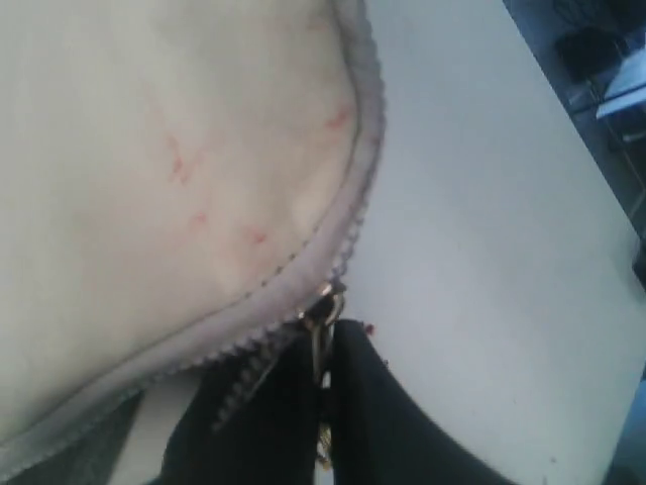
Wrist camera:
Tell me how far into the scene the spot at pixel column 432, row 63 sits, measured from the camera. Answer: Roughly 404 mm
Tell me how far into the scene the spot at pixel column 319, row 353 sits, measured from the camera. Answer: Roughly 99 mm
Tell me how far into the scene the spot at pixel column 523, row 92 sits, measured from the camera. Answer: Roughly 474 mm
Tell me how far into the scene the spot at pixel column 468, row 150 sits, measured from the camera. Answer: Roughly 390 mm
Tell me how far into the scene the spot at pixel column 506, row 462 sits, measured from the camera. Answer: Roughly 305 mm
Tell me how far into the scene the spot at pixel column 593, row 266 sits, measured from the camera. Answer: Roughly 442 mm
